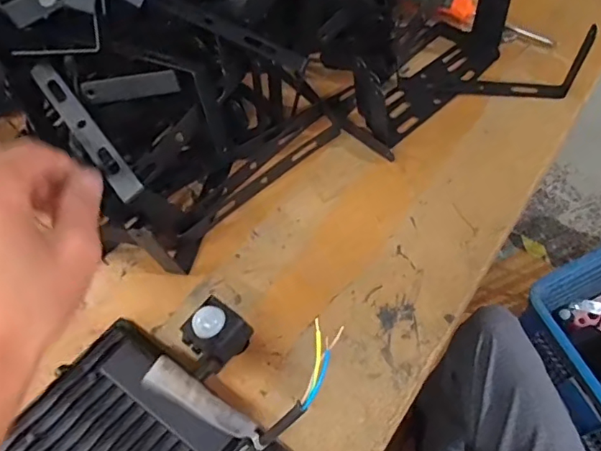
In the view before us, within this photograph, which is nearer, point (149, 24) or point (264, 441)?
point (264, 441)

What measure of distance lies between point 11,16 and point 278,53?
0.22 m

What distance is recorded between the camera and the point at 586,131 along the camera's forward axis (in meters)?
1.49

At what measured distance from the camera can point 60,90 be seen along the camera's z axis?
1.551 ft

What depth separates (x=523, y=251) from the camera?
1253mm

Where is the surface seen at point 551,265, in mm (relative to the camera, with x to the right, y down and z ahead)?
(657, 104, 1237)

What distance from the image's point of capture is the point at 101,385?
39.5cm

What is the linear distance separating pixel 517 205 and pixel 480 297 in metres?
0.87

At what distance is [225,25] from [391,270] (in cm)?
25.7

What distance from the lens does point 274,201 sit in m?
0.49

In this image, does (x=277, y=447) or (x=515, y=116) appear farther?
(x=515, y=116)

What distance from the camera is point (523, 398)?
1.899ft

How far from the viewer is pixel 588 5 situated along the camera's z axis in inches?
22.45

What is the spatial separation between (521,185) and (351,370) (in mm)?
235

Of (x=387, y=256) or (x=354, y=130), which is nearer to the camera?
(x=387, y=256)

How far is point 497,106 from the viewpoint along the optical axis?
50.9 cm

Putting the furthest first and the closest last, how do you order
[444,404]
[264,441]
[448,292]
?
[444,404]
[448,292]
[264,441]

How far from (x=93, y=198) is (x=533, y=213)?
121.8cm

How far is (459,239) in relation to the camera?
0.44 meters

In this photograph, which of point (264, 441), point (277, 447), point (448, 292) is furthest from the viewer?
point (448, 292)

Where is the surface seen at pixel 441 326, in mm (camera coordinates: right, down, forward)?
(118, 84, 401)

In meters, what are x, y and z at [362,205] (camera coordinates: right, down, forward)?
(0.061, -0.018, 0.473)

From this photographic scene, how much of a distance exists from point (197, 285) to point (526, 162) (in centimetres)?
32.5
